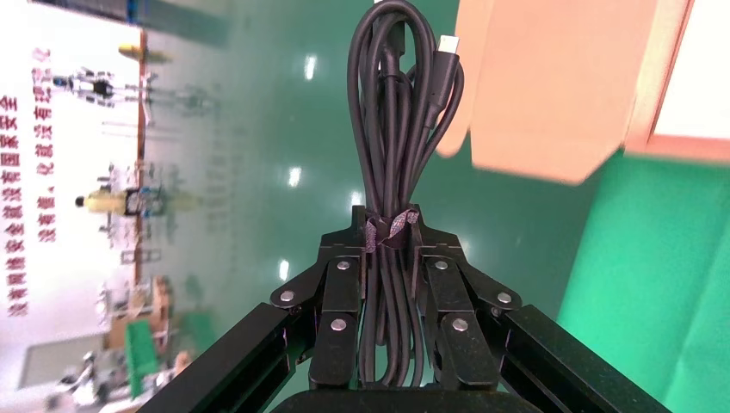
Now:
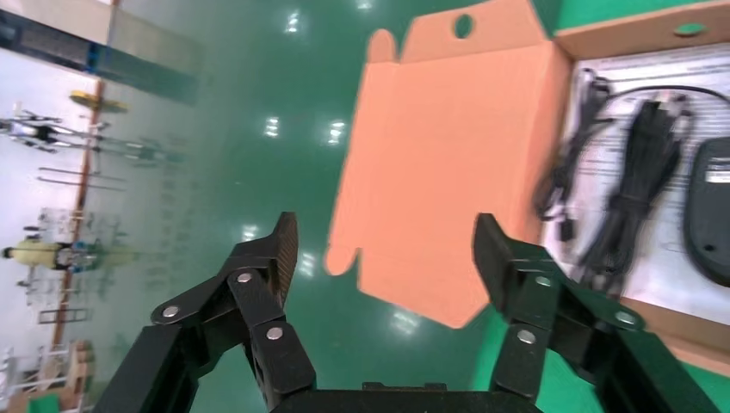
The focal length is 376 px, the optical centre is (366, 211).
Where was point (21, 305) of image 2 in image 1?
[106, 248]
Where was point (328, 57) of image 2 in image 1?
out of view
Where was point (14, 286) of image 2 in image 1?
[97, 231]
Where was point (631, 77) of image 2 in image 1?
out of view
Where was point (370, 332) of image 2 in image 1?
[477, 207]
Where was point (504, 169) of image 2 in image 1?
[633, 23]
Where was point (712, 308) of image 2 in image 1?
out of view
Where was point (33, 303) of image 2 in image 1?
[114, 245]
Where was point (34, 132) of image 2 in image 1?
[92, 87]
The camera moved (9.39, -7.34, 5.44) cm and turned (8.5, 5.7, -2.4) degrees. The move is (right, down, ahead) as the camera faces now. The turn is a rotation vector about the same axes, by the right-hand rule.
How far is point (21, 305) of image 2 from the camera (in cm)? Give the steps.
Match in image 1: (106, 248)
Lens distortion: small
With the camera's turn undone = (106, 248) rotated by (-8.5, -5.7, 2.4) degrees = (36, 298)
Disparity in x = 36 − 21 = 15 px
Pixels from centre = 36 − 366 = -330 px
Depth = (focal length × move right − pixels from centre × move ahead) / disparity = (376 × 9.39 − (-330) × 5.44) / 15 = (3530.64 − (-1795.2)) / 15 = 5325.84 / 15 = 355.1 cm
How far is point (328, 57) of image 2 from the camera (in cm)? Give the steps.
Match in image 1: out of view, so can't triangulate
Depth ≈ 59.0 cm
